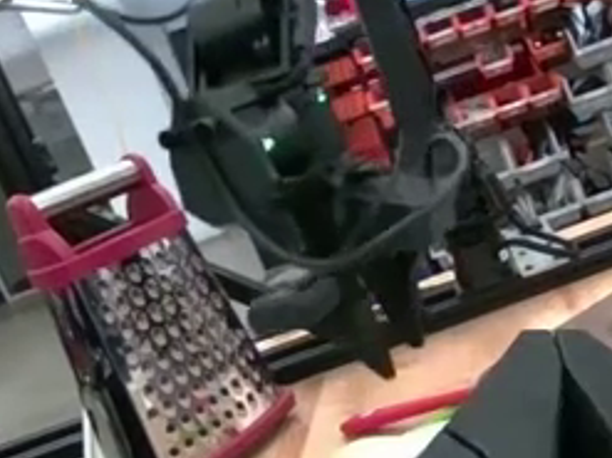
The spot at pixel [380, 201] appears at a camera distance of 0.52m.
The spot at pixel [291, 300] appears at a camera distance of 0.50m.
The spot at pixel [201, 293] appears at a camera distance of 0.69m.
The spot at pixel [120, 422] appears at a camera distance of 0.66m.
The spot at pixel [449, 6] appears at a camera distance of 2.42m.
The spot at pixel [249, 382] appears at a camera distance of 0.69m.
